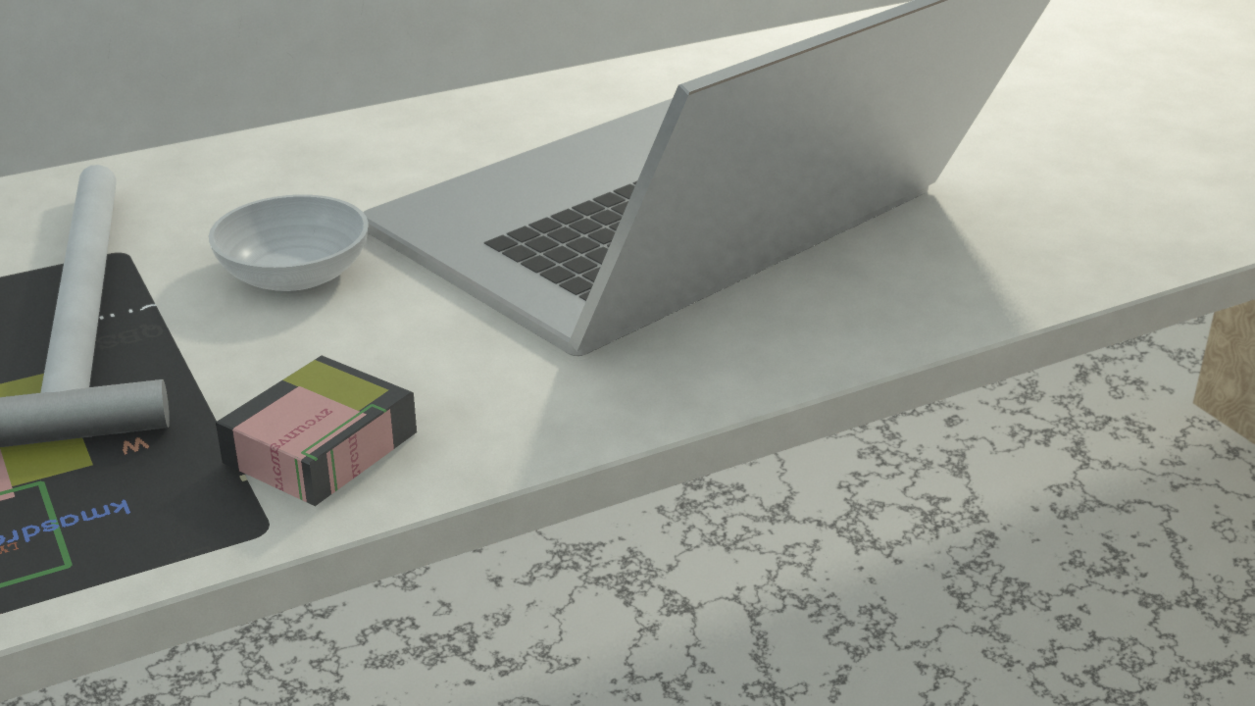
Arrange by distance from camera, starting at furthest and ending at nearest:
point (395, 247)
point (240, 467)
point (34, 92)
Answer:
point (34, 92) → point (395, 247) → point (240, 467)

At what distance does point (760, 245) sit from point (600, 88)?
34.6 centimetres

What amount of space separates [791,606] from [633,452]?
875 millimetres

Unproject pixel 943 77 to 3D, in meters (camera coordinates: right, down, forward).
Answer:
(0.196, -0.171, 0.967)

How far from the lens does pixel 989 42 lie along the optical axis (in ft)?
3.192

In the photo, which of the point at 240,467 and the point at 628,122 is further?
the point at 628,122

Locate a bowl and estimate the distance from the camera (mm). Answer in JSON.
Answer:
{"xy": [289, 240], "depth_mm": 1034}

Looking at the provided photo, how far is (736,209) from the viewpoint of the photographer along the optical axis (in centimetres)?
91.2

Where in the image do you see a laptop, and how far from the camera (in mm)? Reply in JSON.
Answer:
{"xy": [714, 174], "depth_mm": 853}

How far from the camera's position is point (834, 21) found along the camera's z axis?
4.627 ft

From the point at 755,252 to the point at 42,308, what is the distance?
447 millimetres

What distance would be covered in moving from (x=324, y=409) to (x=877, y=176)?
407 mm

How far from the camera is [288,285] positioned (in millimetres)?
968

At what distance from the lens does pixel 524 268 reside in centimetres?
99.3

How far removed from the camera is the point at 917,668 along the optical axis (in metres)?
1.594

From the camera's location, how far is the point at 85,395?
2.762 feet

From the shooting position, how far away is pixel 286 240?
1.034 meters

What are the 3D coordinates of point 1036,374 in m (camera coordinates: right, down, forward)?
(0.542, 0.028, 2.065)
